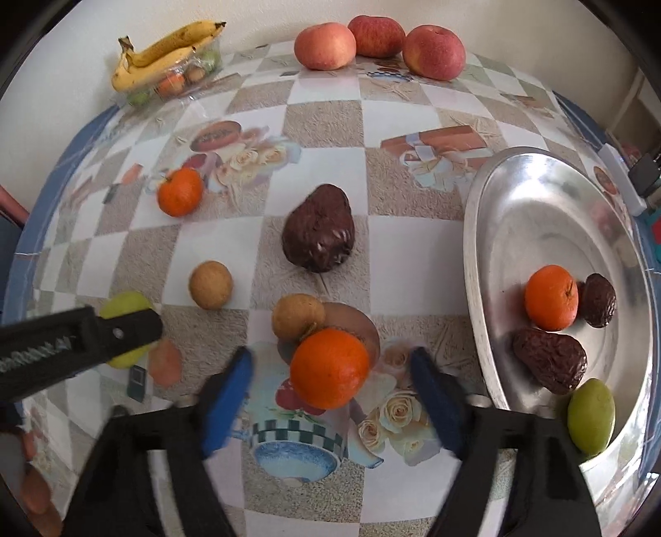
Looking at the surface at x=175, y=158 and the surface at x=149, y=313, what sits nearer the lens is the surface at x=149, y=313.
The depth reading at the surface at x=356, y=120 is 175 millimeters.
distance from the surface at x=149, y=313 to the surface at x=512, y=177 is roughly 245 millimeters
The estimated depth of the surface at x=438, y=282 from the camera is 135 millimeters.
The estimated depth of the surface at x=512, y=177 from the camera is 131 millimeters.
